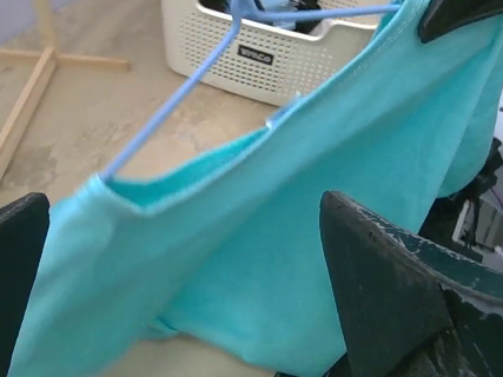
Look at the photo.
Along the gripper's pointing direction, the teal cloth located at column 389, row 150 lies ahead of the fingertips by five inches.
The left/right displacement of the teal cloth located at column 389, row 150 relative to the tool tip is six inches to the right.
